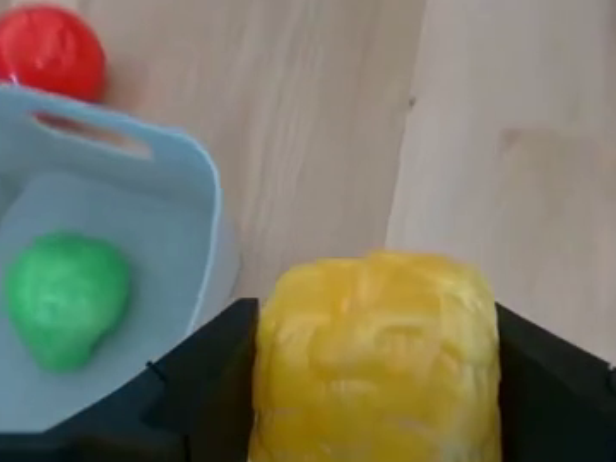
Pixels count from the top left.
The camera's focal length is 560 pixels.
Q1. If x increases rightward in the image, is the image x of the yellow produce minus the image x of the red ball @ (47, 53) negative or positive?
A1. Positive.

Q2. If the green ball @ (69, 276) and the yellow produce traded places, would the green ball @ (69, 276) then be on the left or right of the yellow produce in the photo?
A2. Right.

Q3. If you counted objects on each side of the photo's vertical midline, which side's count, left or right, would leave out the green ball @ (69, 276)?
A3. Right.

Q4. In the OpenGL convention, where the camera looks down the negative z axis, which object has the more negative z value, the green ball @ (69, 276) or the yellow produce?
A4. The green ball.

